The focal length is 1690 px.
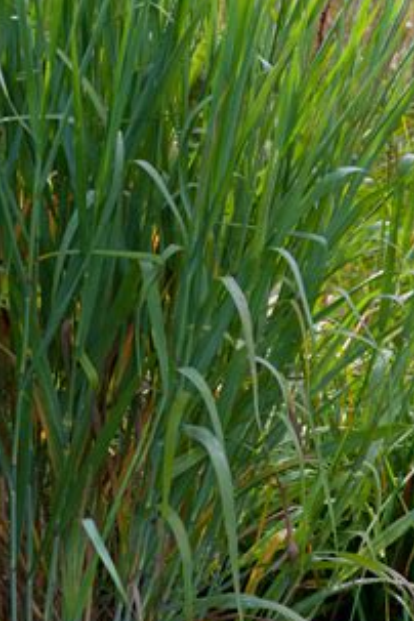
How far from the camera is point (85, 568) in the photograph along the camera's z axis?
206cm

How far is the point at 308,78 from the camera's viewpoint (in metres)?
1.98

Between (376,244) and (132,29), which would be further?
(376,244)

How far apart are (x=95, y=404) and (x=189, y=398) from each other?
0.12 m

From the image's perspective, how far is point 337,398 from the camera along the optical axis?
2177 mm

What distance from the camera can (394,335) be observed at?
7.76ft

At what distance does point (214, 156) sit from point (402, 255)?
1.68 feet

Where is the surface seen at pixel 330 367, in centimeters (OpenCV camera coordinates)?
(16, 7, 218)

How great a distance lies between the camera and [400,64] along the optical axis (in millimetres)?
2076

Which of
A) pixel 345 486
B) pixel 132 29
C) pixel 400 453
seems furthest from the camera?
pixel 400 453

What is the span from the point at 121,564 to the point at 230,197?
18.0 inches

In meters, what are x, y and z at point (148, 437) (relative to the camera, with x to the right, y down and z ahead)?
(-0.07, 0.15, 1.98)

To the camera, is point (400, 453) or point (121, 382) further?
point (400, 453)

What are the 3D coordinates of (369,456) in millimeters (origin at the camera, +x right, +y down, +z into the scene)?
(204, 183, 2148)

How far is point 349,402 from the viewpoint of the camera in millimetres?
2432

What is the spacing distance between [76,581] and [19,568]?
0.14 m

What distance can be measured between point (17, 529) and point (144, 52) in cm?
57

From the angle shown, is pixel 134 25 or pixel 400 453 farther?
pixel 400 453

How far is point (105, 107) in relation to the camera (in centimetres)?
187

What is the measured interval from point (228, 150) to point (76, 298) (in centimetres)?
25

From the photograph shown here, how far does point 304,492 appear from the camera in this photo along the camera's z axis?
2.05 m

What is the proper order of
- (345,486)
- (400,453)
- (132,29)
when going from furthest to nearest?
(400,453), (345,486), (132,29)

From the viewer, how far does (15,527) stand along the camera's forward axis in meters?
1.95
